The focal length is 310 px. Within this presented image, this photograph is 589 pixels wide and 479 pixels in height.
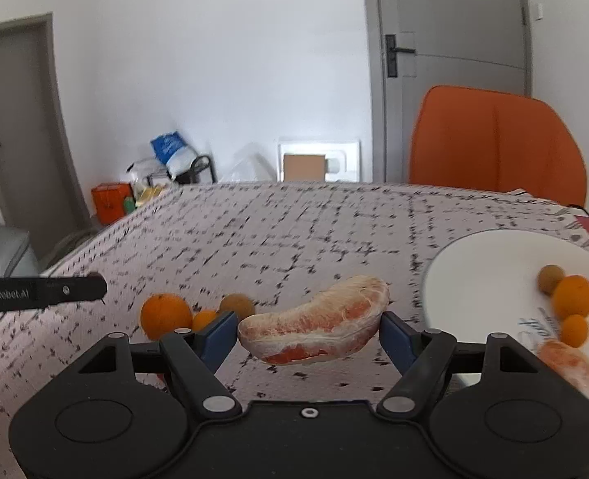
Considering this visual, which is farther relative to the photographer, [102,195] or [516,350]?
[102,195]

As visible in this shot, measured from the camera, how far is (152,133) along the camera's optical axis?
1931 mm

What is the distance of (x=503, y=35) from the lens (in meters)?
1.015

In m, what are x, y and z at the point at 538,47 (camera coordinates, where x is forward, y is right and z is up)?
(0.907, 1.180, 0.958)

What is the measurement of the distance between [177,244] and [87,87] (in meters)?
2.513

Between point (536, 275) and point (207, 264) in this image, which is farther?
point (207, 264)

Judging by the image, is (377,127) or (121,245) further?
(377,127)

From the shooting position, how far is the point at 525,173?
0.561 m

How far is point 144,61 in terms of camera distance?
166.0 centimetres

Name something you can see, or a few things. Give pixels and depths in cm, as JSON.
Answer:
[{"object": "orange", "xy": [166, 315], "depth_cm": 20.0}, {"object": "white plate", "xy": [486, 267], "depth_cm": 21.4}, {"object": "patterned worktop", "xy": [301, 226], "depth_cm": 34.7}, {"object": "peeled pomelo segment", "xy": [315, 321], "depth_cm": 12.1}]

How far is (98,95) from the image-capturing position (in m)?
1.872

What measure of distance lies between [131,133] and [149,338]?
2.255 m

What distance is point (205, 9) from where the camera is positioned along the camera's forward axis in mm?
1396

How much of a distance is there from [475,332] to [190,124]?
2008mm

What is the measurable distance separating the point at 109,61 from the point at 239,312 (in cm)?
245.2

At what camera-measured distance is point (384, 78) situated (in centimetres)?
135.7

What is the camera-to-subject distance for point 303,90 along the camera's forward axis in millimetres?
1528

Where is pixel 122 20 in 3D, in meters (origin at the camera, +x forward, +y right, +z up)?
(1.515, -1.258, 1.568)
